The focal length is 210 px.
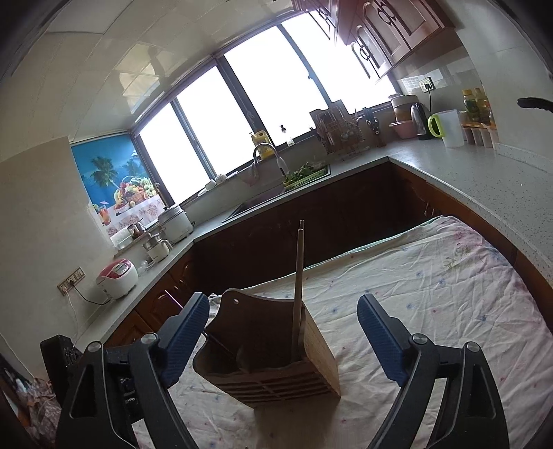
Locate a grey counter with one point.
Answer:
[484,179]

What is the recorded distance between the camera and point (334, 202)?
1.18 m

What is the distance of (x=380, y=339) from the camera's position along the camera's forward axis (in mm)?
83

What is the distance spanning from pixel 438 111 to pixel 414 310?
1.39 metres

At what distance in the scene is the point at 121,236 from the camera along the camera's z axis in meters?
1.47

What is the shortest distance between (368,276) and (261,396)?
0.30 meters

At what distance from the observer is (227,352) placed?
25.2 centimetres

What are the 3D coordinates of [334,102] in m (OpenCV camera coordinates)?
(0.395, -0.995, 1.316)

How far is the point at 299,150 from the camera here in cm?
158.1

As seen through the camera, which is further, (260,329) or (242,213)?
(242,213)

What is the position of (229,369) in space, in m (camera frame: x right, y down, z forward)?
(-0.068, 0.175, 0.237)

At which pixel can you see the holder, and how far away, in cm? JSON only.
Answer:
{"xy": [311, 359], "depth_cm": 17.8}

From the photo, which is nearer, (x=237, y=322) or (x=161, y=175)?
(x=237, y=322)

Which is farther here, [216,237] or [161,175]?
[161,175]

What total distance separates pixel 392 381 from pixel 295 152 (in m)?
1.64

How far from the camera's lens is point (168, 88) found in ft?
5.32

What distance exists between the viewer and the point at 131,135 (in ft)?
6.17

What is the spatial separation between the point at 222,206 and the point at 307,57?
64.13 inches

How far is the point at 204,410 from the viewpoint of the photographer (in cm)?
26.7
